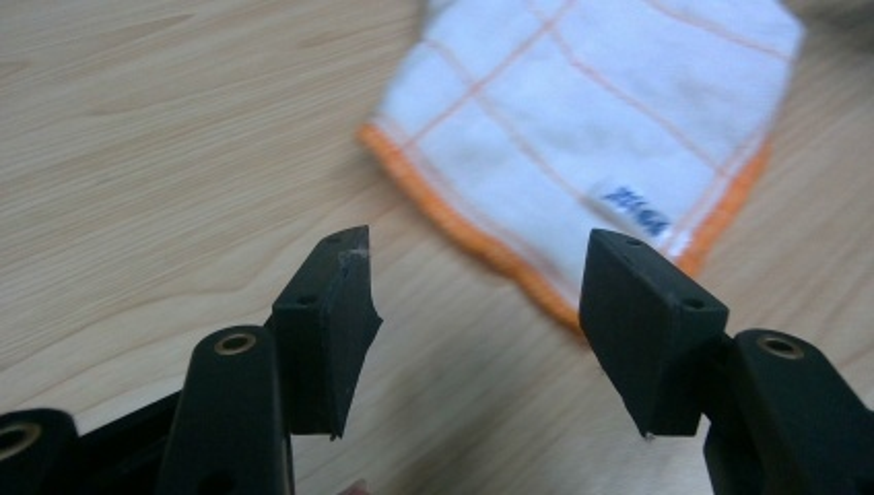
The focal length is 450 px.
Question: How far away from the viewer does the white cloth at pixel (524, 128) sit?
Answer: approx. 15.9 cm

